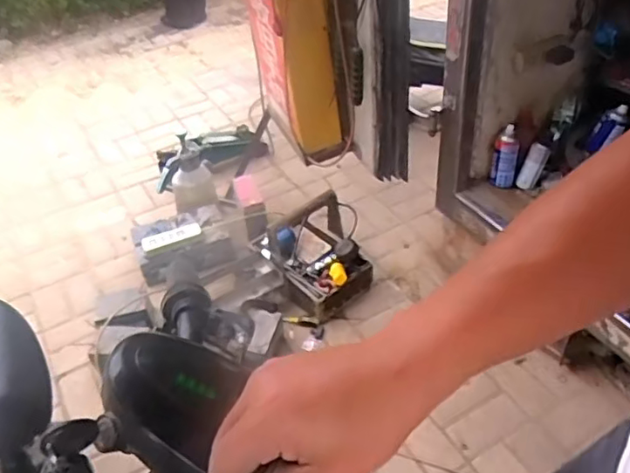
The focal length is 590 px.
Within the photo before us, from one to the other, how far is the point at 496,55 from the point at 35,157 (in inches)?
72.48

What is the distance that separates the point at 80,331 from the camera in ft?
5.212

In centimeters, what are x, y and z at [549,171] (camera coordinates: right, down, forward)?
(62.2, -17.3, 156.2)

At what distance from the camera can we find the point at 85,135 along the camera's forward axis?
2.409 m

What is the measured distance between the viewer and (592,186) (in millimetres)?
325

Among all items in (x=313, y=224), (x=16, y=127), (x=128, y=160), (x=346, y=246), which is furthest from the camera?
(x=16, y=127)

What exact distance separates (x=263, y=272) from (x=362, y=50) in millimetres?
658

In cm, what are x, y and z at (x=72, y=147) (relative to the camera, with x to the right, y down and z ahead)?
(-97.5, -35.7, 236.8)

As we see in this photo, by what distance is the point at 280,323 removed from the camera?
1.622 metres

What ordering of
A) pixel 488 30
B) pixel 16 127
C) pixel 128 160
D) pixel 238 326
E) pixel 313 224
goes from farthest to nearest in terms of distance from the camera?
pixel 16 127
pixel 128 160
pixel 313 224
pixel 488 30
pixel 238 326

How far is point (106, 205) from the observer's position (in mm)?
2106

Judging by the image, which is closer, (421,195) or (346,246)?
(346,246)

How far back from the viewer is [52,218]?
6.867 ft

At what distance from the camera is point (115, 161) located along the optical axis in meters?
2.280

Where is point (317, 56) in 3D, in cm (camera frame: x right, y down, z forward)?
(0.5, -45.1, 147.1)

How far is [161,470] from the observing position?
366 mm

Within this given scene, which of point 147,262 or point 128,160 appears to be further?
point 128,160

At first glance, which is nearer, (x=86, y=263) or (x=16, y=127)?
(x=86, y=263)

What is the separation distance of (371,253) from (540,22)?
811 mm

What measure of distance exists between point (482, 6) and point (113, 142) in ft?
5.364

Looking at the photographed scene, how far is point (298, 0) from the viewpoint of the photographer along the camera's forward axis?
1351mm

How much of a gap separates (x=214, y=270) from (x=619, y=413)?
3.734ft

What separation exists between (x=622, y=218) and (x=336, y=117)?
1333mm
